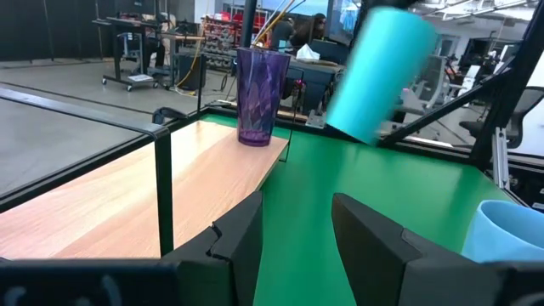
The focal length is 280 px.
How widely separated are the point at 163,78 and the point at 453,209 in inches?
144.39

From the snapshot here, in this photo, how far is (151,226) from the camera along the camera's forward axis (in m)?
0.29

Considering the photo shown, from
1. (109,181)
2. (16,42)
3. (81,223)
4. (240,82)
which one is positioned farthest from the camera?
(16,42)

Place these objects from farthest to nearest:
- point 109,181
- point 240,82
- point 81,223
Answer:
point 240,82
point 109,181
point 81,223

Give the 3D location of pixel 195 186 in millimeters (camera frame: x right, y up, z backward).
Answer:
(-102, -40, -352)

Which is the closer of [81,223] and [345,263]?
[345,263]

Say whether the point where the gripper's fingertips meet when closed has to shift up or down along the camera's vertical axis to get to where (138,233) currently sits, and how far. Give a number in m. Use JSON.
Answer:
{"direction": "down", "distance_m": 0.059}

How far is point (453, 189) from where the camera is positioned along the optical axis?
53.4 cm

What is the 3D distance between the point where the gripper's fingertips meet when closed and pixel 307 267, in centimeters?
22.1

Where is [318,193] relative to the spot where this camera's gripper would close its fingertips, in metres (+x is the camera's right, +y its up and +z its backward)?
(0.062, -0.043, -0.345)

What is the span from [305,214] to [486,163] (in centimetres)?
53.6

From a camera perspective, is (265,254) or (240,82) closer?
(265,254)

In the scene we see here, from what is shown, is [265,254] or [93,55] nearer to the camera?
[265,254]

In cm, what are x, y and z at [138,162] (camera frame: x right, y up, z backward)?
(-20.1, -1.0, -40.6)

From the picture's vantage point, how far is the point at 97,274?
0.114 feet

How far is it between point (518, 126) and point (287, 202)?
3.39 meters

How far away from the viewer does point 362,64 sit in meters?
0.27

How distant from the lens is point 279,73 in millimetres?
447

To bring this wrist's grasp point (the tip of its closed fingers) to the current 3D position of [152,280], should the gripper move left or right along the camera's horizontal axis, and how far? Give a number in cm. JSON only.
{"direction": "left", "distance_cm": 2.6}

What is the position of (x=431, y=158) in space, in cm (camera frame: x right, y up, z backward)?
(39.3, -0.7, -68.4)

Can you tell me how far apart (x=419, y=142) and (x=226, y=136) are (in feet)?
1.73

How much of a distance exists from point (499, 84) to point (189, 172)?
27.80 inches

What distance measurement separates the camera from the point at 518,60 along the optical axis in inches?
23.41

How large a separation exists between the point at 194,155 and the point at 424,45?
0.34 m

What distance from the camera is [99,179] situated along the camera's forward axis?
1.162ft

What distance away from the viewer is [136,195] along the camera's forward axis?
33.3 centimetres

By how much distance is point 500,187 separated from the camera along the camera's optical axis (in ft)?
1.88
